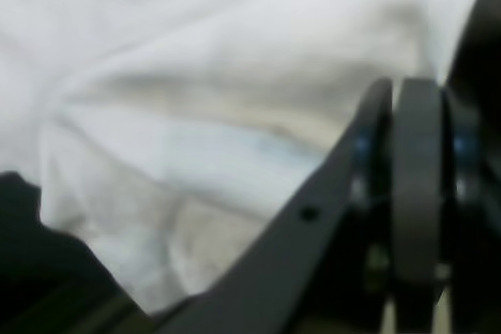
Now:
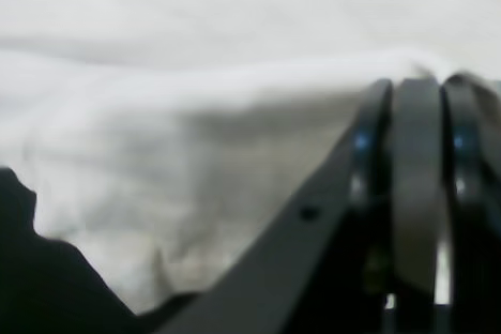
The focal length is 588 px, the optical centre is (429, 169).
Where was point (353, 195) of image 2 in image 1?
on the gripper
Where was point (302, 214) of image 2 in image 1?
on the gripper
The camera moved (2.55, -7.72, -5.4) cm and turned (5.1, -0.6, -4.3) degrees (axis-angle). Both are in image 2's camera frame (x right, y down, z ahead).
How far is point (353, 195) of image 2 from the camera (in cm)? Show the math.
Match in image 1: it moves with the camera, so can't triangulate
Depth by eye ≈ 8.7 cm
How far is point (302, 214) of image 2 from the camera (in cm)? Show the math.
Match in image 1: it moves with the camera, so can't triangulate
Depth by eye ≈ 8.5 cm
